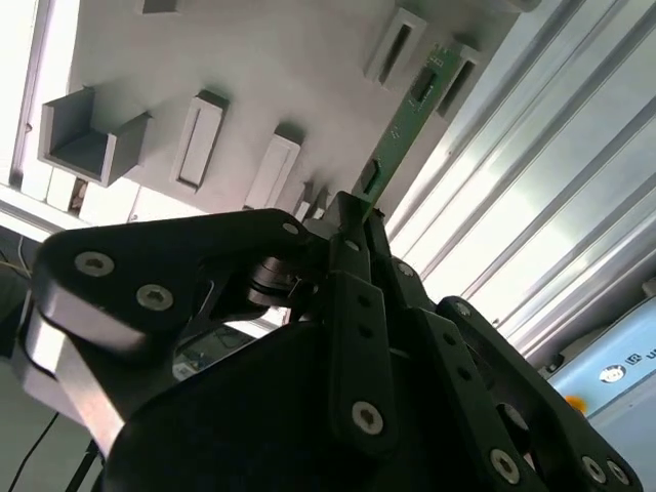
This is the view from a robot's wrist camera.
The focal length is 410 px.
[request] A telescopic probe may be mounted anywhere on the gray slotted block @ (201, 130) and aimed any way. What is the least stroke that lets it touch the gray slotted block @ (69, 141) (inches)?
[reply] 0.8 inches.
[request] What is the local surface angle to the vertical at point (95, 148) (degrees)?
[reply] 8°.
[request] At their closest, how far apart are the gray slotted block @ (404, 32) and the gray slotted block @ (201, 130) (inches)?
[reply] 3.0 inches.
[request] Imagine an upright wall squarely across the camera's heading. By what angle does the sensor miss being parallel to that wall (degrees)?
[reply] 58°.
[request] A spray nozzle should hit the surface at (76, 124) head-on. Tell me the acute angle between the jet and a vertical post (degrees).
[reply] 86°.
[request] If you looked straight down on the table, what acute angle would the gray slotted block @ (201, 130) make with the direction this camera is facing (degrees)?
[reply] 25°.
